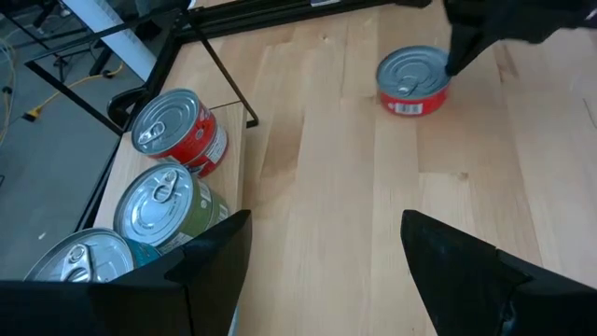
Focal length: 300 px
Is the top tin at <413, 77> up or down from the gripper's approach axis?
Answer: Up
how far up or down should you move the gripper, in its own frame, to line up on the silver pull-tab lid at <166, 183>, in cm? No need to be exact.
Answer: Down: 5 centimetres
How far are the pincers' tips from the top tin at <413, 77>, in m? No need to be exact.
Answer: 0.29 metres
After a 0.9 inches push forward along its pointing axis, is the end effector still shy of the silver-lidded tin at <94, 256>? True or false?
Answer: True
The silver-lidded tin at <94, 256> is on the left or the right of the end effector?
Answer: Left
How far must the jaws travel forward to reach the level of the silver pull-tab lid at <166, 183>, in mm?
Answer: 160 millimetres
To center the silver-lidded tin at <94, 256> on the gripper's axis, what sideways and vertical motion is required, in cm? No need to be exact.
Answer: Left: 14 centimetres; down: 6 centimetres
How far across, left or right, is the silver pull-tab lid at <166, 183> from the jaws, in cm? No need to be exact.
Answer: Left: 13 centimetres
